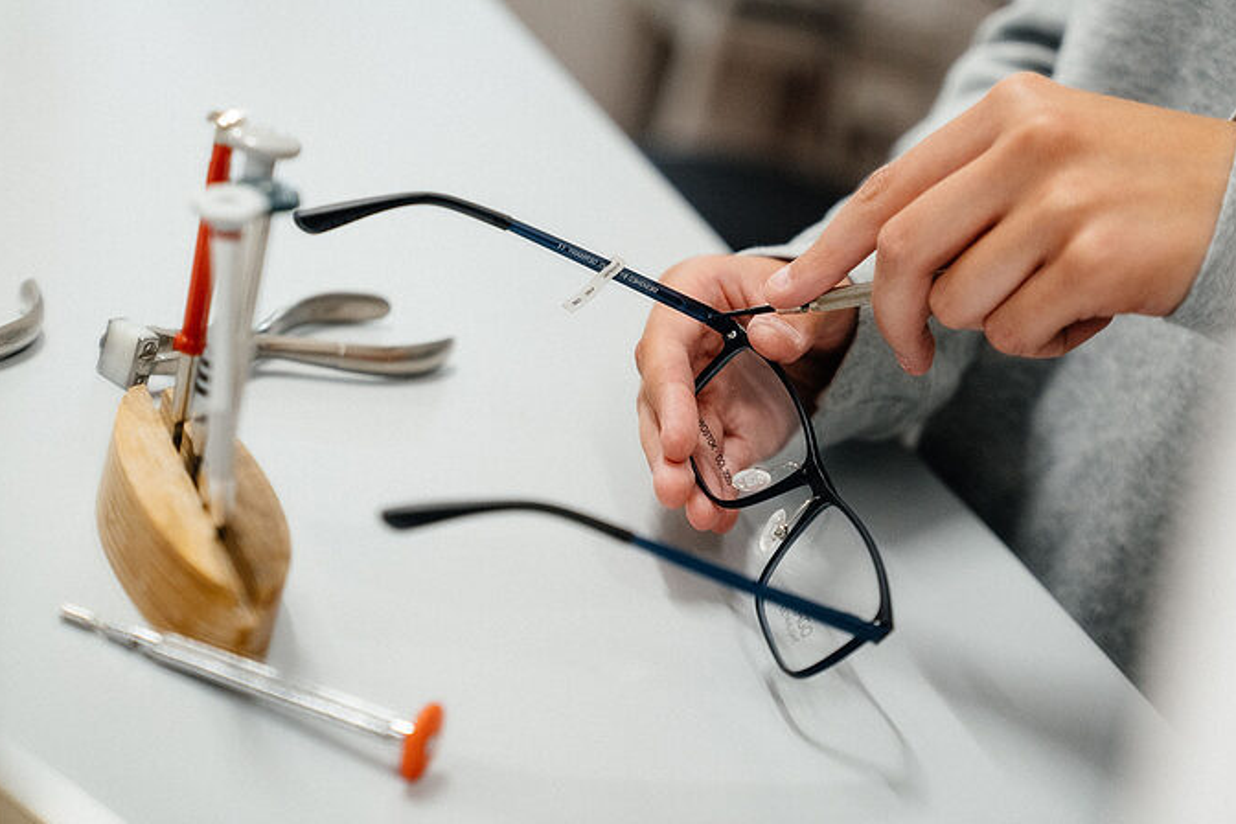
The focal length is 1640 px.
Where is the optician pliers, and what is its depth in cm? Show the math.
Position in the image: (271, 341)
Endpoints: (102, 348), (447, 337)
Size in the image = √((447 − 102)² + (348 − 337)²) = 345 px
True size ≈ 10.2 cm
Distance = focal length × true size / size in the image = 1640 × 10.2 / 345 = 48.5 cm
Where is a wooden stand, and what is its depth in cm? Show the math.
Position in the image: (188, 537)
Endpoints: (114, 420), (265, 648)
Size in the image = √((265 − 114)² + (648 − 420)²) = 273 px
True size ≈ 6.3 cm
Distance = focal length × true size / size in the image = 1640 × 6.3 / 273 = 37.8 cm
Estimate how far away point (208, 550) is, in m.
0.372
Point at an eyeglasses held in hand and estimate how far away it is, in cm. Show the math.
Position in the image: (725, 464)
Endpoints: (394, 194), (891, 629)
Size in the image = √((891 − 394)² + (629 − 194)²) = 660 px
True size ≈ 18.2 cm
Distance = focal length × true size / size in the image = 1640 × 18.2 / 660 = 45.2 cm
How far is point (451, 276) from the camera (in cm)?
55.7
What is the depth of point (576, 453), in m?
0.487
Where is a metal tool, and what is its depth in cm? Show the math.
Position in the image: (273, 686)
Endpoints: (59, 609), (434, 745)
Size in the image = √((434 − 59)² + (745 − 609)²) = 399 px
True size ≈ 9.0 cm
Distance = focal length × true size / size in the image = 1640 × 9.0 / 399 = 37.0 cm
